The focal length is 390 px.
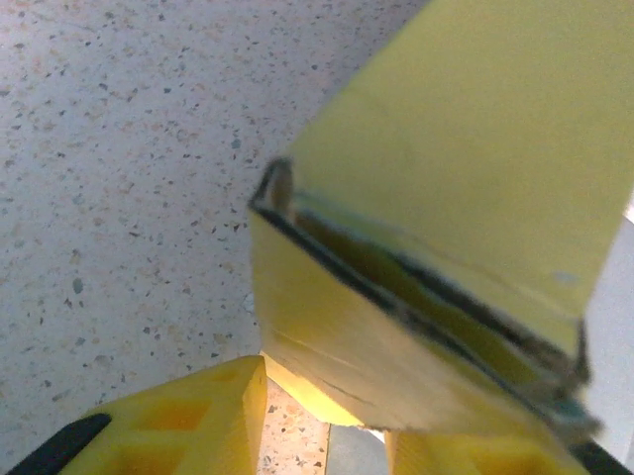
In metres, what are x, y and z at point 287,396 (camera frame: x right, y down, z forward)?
(-0.011, 0.061, 0.148)

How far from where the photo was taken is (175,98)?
0.564 feet

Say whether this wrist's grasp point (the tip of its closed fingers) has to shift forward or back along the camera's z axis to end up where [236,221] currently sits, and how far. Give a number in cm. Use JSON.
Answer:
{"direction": "forward", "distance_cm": 7.0}

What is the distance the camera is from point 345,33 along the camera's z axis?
0.211 m

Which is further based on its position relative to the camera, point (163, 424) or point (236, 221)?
point (236, 221)

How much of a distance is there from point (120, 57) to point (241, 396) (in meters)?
0.166

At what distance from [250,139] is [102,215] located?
70mm

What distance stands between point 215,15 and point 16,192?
0.123 meters

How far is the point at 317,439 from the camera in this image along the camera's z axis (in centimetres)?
14.6

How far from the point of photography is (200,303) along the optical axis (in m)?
0.149

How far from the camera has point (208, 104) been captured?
0.175 meters

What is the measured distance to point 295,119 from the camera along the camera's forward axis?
0.610 feet

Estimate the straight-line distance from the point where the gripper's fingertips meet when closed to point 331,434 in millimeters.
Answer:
69

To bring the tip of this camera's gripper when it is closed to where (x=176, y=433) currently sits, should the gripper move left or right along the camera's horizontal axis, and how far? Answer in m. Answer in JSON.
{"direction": "left", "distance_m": 0.023}

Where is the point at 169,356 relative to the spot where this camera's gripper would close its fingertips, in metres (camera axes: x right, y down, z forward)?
(-0.055, 0.010, 0.047)

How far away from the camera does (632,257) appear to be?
220 millimetres

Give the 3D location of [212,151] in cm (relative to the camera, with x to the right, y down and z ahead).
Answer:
(-4.6, -3.7, 16.9)

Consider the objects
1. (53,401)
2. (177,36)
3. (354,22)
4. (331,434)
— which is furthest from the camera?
(354,22)

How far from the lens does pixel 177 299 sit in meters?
0.147

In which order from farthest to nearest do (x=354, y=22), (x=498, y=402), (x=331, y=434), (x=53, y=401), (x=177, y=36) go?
1. (x=354, y=22)
2. (x=177, y=36)
3. (x=331, y=434)
4. (x=53, y=401)
5. (x=498, y=402)

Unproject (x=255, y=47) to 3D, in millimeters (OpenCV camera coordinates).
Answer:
(-31, -95, 192)

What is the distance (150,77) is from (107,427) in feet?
0.512

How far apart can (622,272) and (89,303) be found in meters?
0.266

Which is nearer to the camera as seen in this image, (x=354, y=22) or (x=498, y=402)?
(x=498, y=402)

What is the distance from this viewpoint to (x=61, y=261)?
14.0cm

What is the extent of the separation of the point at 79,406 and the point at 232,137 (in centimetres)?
11.9

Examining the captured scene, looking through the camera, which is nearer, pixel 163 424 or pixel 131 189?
pixel 163 424
